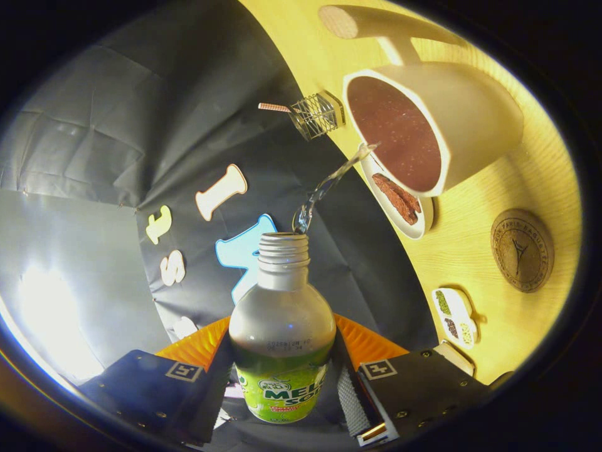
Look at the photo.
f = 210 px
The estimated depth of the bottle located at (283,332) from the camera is 87 mm.
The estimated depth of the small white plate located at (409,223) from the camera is 297 mm.
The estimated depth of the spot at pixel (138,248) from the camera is 1102 mm.
